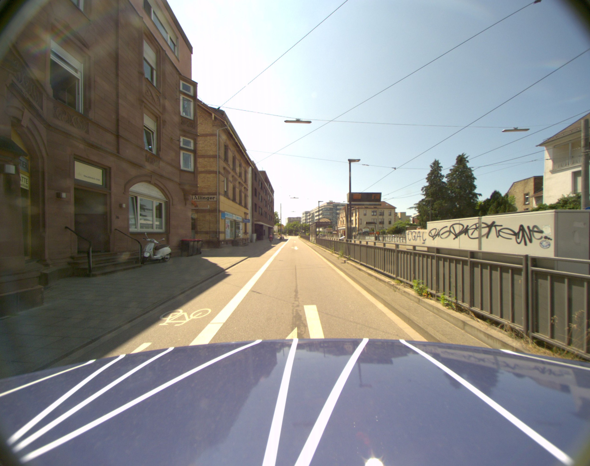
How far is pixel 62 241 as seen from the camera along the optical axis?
252 inches

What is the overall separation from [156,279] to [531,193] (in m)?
60.8

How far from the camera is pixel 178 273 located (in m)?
8.21

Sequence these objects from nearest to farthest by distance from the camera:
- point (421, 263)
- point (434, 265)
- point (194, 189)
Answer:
1. point (434, 265)
2. point (421, 263)
3. point (194, 189)

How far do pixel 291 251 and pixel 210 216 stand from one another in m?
8.93

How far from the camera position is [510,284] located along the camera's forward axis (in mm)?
2380

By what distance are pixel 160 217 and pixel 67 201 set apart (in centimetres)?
750

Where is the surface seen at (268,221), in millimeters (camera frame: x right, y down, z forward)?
(-7674, -3737, 56804)

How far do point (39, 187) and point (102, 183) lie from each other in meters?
2.20

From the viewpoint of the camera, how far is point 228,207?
23.0m

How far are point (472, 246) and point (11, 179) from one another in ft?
26.0

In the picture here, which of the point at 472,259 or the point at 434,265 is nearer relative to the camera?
the point at 472,259

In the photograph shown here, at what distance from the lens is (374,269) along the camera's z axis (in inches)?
251

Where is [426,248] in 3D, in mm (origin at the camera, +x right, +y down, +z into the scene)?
(2511, 256, 3979)

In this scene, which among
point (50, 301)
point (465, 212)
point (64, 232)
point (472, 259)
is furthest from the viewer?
point (465, 212)

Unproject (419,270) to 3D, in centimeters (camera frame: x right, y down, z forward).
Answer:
(241, 69, 406)

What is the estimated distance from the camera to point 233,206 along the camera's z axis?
81.6 feet

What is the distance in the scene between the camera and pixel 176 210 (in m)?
12.6

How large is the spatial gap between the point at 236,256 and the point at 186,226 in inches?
151

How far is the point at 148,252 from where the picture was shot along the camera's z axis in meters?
9.08

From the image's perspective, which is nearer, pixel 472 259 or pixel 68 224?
pixel 472 259

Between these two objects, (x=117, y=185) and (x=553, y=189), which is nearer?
(x=117, y=185)

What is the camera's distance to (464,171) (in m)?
39.2
